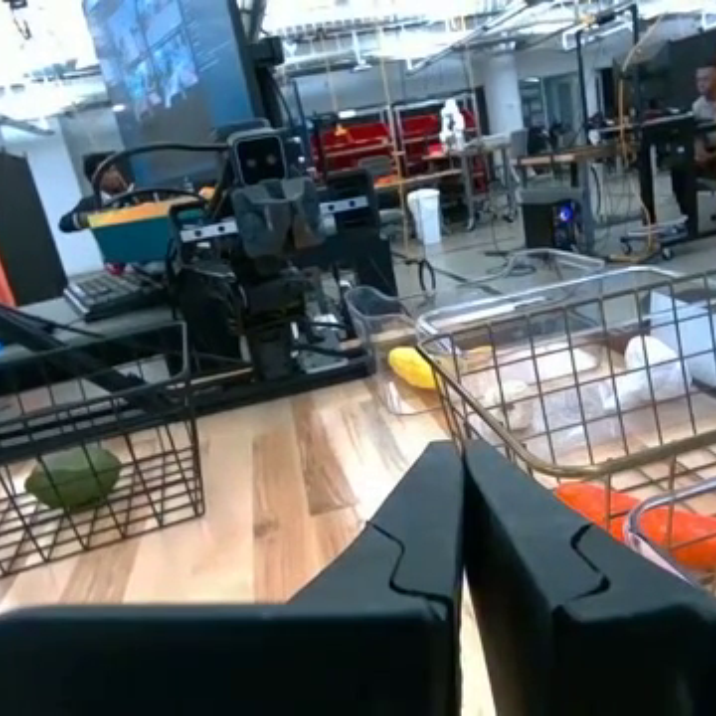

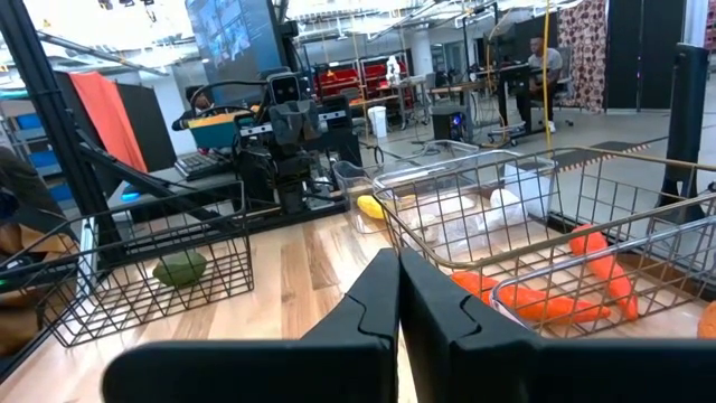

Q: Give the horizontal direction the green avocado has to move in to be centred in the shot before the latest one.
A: Right.
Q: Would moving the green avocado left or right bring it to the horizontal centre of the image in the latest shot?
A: Right.
